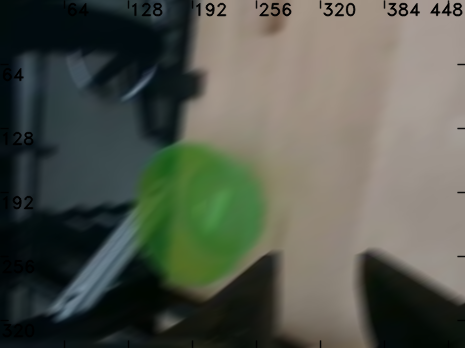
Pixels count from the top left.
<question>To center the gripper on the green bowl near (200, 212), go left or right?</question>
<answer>Left</answer>
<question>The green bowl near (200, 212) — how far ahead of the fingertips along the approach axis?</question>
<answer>Roughly 22.1 cm</answer>
